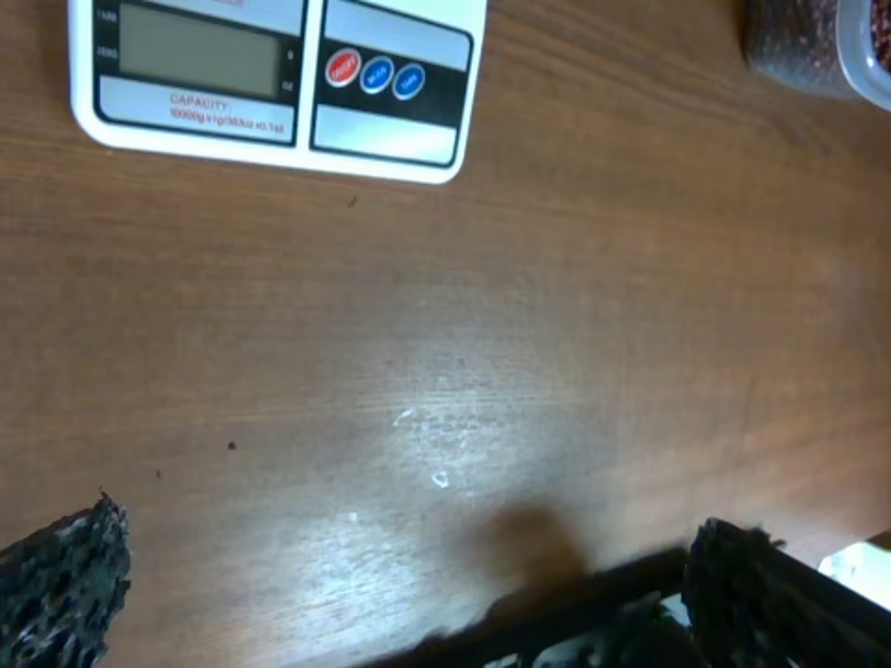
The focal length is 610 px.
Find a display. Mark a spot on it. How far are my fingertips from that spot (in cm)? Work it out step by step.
Where the fingertips would meet: at (411, 548), depth ~ 9.5 cm
Display: at (182, 49), depth ~ 20.0 cm
Ahead = object depth - fingertip depth = 20.0 - 9.5 = 10.5 cm
Right of the fingertips ~ -7.7 cm
Down from the fingertips ~ -12.9 cm
Straight-line distance = sqrt(ahead**2 + right**2 + down**2) = sqrt(10.5**2 + (-7.7)**2 + (-12.9)**2) = 18.3 cm
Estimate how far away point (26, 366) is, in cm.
21.0
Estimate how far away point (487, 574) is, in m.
0.35
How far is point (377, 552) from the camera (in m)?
0.31
